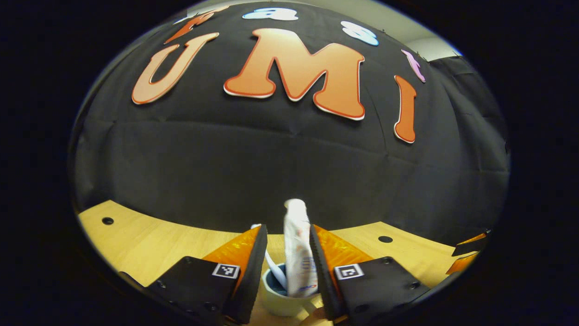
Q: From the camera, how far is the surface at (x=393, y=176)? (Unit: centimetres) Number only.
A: 48.0
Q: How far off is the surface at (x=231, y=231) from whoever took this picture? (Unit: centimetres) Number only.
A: 34.1
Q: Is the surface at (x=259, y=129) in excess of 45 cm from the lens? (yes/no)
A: No
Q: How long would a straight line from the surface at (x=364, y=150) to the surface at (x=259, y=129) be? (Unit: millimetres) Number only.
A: 318
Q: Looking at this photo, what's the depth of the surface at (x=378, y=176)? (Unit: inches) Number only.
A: 17.8
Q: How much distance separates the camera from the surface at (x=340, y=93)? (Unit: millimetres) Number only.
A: 380
